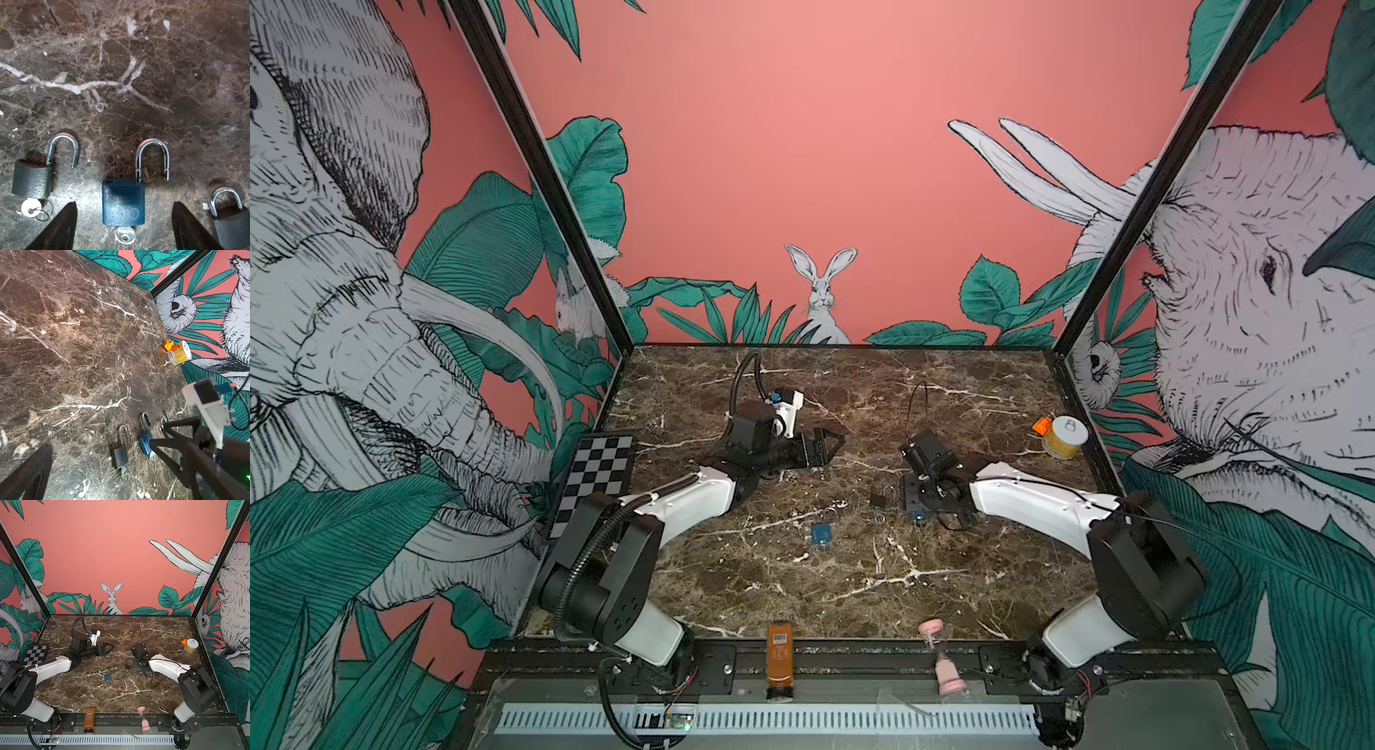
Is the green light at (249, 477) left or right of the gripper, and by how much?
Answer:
Right: 0.170 m.
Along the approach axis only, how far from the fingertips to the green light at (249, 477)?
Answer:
Around 0.039 m.
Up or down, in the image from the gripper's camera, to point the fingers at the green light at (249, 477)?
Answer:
Down.
